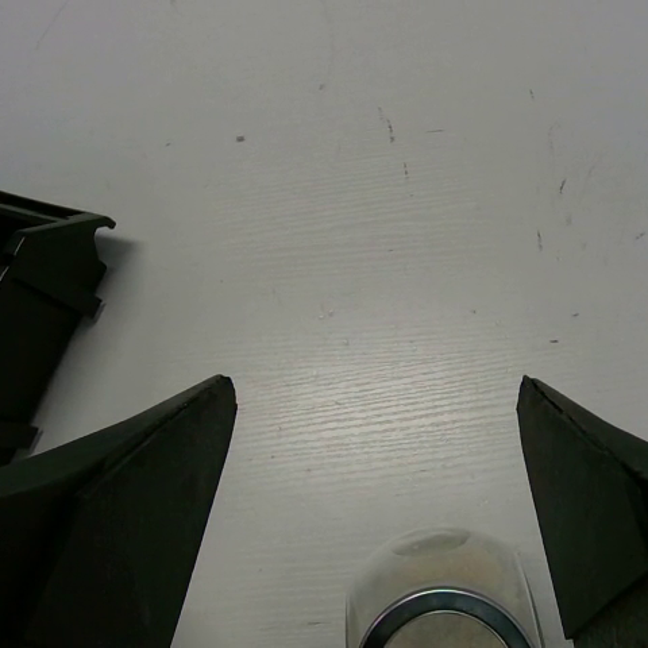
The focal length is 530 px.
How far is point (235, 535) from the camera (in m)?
0.302
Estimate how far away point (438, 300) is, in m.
0.337
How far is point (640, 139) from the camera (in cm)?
36.1
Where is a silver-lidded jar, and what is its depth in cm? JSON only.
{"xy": [440, 587], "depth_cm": 19.1}
